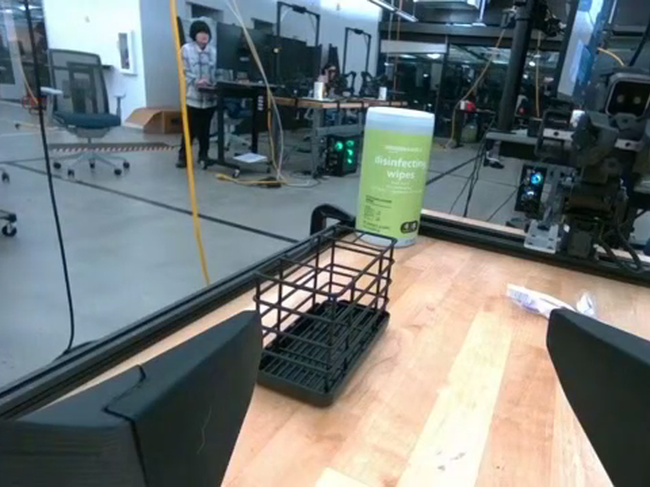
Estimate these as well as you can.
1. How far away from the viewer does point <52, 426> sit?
0.05 m.
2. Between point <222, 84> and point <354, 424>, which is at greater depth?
Point <222, 84>.
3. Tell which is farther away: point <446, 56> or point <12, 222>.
Point <446, 56>.
